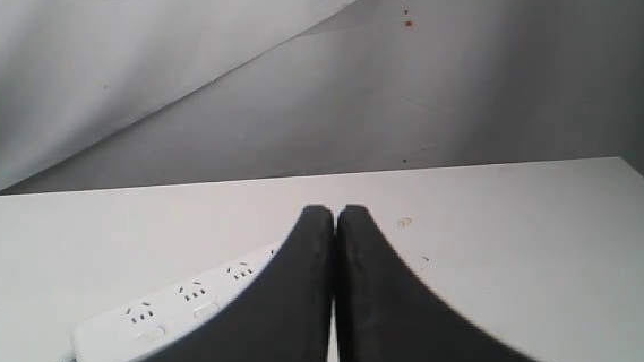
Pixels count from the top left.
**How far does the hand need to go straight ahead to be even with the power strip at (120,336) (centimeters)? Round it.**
23 centimeters

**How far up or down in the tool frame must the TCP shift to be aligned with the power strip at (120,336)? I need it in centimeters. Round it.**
22 centimeters down

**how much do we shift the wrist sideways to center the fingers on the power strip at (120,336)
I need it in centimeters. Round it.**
15 centimeters left

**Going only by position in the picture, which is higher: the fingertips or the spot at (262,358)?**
the fingertips

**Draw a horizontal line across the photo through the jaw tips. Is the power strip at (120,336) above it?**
no

